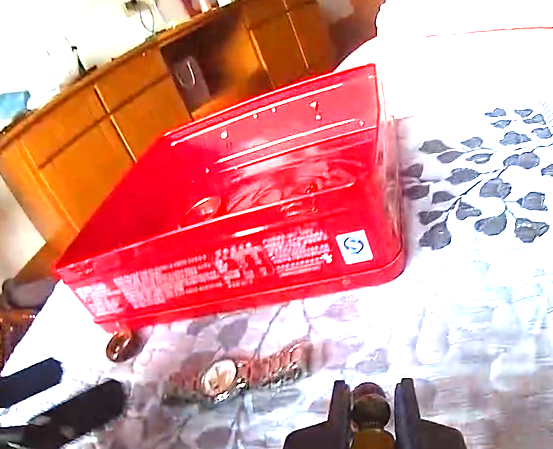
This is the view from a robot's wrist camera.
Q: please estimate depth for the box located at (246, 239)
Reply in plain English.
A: The camera is separated from the box located at (246, 239) by 9.5 inches.
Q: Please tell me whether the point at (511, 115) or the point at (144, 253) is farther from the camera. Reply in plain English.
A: In this photo, of the point at (511, 115) and the point at (144, 253), the more distant one is the point at (511, 115).
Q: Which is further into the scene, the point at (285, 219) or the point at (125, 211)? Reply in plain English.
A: Of the point at (285, 219) and the point at (125, 211), the more distant from the viewpoint is the point at (125, 211).
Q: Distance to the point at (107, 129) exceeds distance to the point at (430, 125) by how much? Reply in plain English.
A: The point at (107, 129) sits deeper in the scene than the point at (430, 125), by 51.1 inches.
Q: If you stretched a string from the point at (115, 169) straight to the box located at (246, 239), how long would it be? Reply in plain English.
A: The point at (115, 169) and the box located at (246, 239) are 64.6 inches apart.
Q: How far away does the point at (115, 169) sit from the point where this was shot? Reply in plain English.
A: The point at (115, 169) is at a depth of 67.7 inches.
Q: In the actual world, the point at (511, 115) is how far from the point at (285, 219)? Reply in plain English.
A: The vector from the point at (511, 115) to the point at (285, 219) has a length of 10.2 inches.
